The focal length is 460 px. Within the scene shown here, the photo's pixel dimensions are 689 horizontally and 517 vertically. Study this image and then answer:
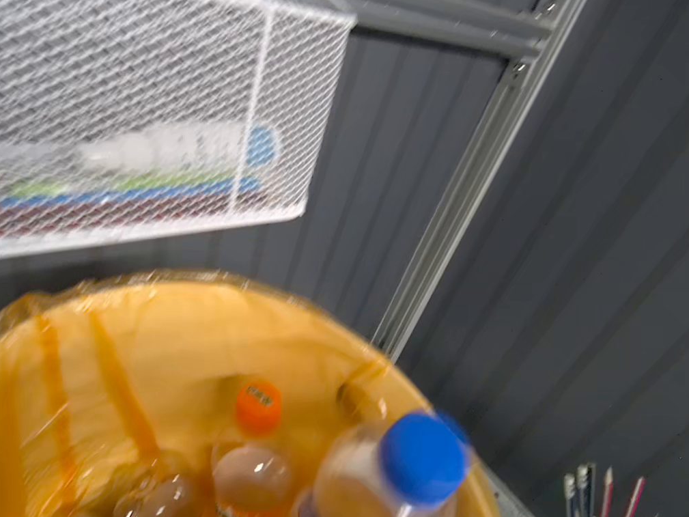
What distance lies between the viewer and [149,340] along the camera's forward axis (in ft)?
0.910

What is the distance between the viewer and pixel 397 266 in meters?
0.705

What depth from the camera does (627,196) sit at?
54.5cm

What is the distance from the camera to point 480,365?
695mm

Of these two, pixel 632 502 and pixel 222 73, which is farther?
pixel 632 502

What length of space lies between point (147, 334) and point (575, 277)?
50.2cm

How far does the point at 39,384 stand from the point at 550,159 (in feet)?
1.872

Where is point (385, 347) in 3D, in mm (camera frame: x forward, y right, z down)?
(804, 65, 147)

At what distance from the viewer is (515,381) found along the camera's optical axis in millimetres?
660

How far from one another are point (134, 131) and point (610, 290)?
52.9 centimetres

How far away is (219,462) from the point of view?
0.316 metres

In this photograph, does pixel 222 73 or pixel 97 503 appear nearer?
pixel 222 73

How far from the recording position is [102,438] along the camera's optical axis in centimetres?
29.5

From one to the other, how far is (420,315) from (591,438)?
269mm

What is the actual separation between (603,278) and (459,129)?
22.7 centimetres

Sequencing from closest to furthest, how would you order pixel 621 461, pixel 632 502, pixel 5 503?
pixel 5 503
pixel 632 502
pixel 621 461

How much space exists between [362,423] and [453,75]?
0.383 meters

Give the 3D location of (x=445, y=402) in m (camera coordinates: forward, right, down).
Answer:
(0.750, 0.154, 0.216)

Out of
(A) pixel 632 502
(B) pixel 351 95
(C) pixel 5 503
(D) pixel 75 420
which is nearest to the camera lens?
(C) pixel 5 503

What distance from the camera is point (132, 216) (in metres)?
0.218

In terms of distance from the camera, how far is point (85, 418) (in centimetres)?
27.4

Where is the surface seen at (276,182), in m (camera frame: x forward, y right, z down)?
(0.274, -0.042, -0.041)

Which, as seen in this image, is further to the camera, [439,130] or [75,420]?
[439,130]
